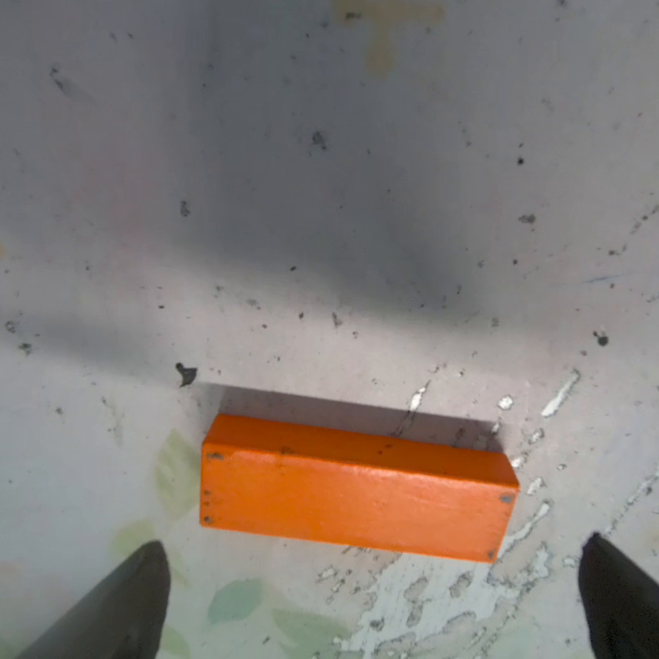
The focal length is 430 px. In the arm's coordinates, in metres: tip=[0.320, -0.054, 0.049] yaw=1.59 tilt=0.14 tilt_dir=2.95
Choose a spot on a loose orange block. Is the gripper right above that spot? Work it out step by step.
Loose orange block: at (358, 488)
Spot straight below the gripper: (370, 468)
Error right in the image ≈ -0.003 m
Error up in the image ≈ -0.006 m
Image right, in the arm's axes = (cos(yaw), sin(yaw)) = (cos(1.59), sin(1.59)) = (-0.019, 1.000)
Image up, in the arm's axes = (-sin(yaw), cos(yaw)) = (-1.000, -0.019)
Move = error right × image right + error up × image up = -0.003 × (-0.019, 1.000) + (-0.006) × (-1.000, -0.019) = (0.006, -0.003) m
Target = tip + move = (0.320, -0.054) + (0.006, -0.003) = (0.326, -0.057) m
Length of the move = √(0.006² + (-0.003)²) = 0.007 m
Lined up (within 0.02 m)? 0.007 < 0.02, so yes
